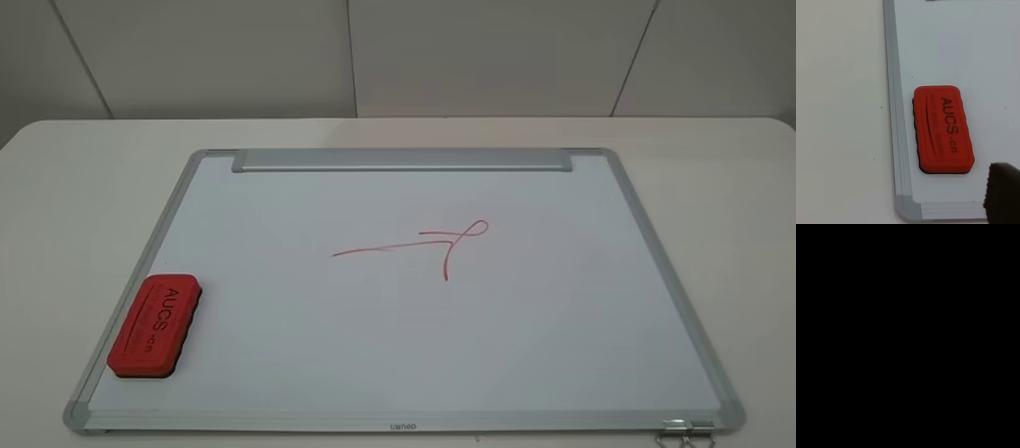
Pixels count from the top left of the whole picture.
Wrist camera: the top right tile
I'm curious how long the eraser at (943, 129) is. In m, please. Tell me briefly.
The true length of the eraser at (943, 129), not its pixel size, is 0.105 metres.
What's the eraser at (943, 129)'s width? In m, please. Tell me briefly.
To fit around the eraser at (943, 129), the fingers should spread 0.056 metres.
Distance of the whiteboard at (975, 45) from the lens? In m, please. Tell me briefly.
From the lens, the whiteboard at (975, 45) is about 0.475 metres away.
